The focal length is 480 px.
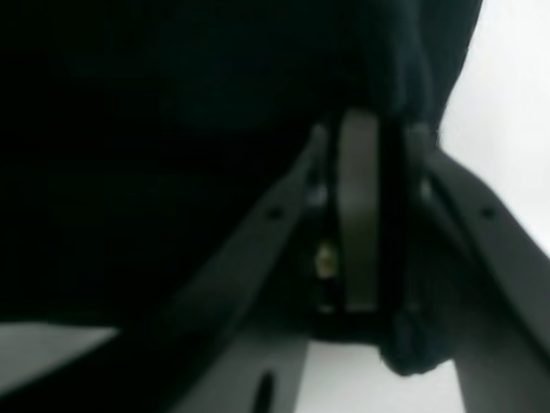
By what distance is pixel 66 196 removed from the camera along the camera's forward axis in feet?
0.50

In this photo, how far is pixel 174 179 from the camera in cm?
15.1

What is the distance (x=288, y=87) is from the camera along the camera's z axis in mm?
144

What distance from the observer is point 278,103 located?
144 mm

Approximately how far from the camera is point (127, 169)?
0.15 metres
